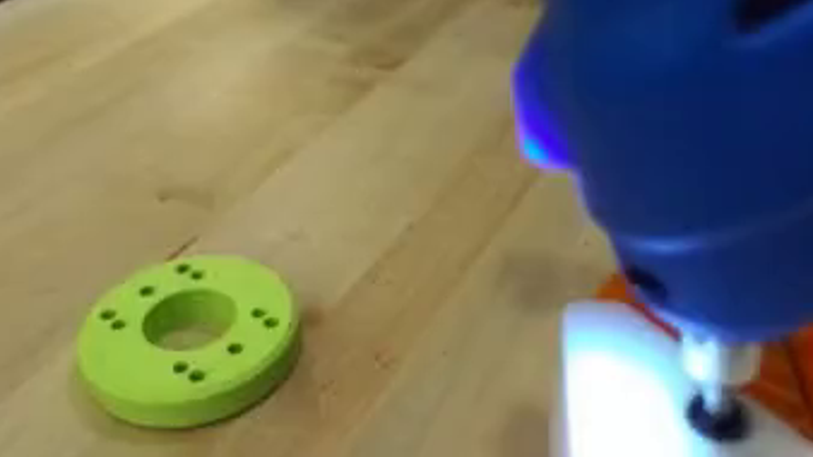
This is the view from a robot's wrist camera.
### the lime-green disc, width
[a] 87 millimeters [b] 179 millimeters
a

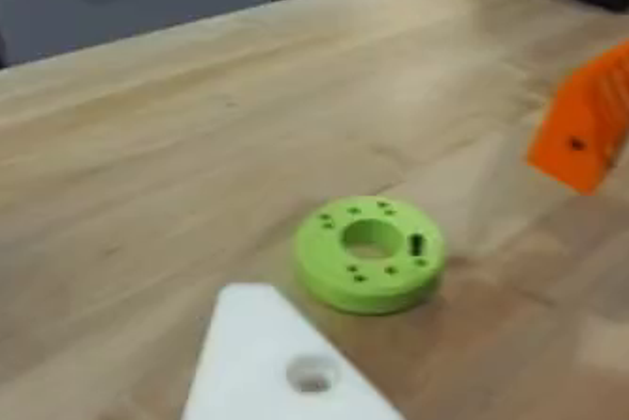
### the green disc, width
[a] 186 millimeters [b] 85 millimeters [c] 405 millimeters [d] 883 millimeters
b

